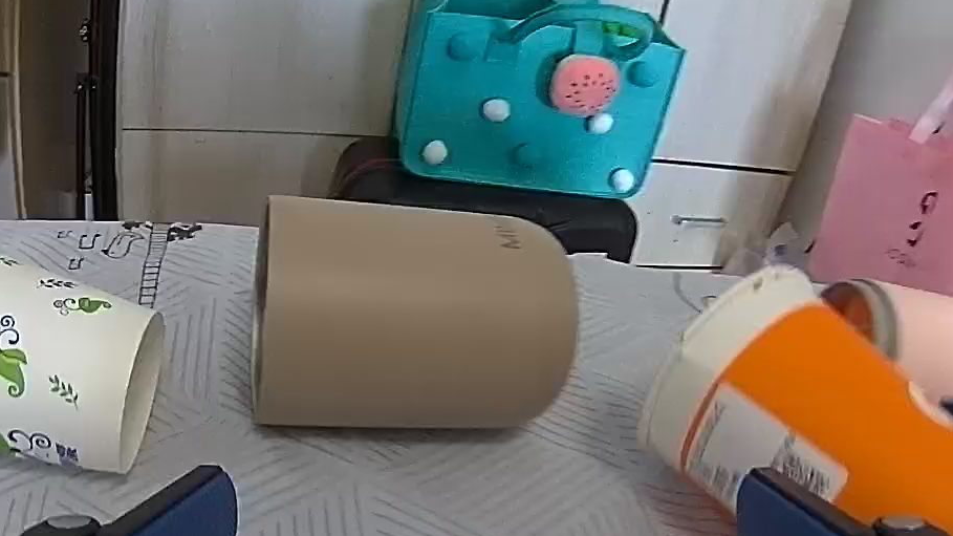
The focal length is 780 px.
### If someone denied that the pink cup at pixel [941, 331] is farther from the camera than the orange cup at pixel [816, 421], would they be wrong or right?
wrong

### Counting items across the picture from one side, which side, left or right, should you count from for the pink cup at pixel [941, 331] to be counted after the tan cup at pixel [412, 331]?
left

### Suppose the photo fades out column by column, beginning on the left. Is the pink paper bag at pixel [926, 216] gone before the middle of the picture?
no

### To slide the pink cup at pixel [941, 331] to the nearest side edge of the photo, which way should it move, left or right?
right

### If the arm drove the camera straight at either of the pink cup at pixel [941, 331] or the orange cup at pixel [816, 421] at the same speed, which would leave more time to stop before impact?
the pink cup

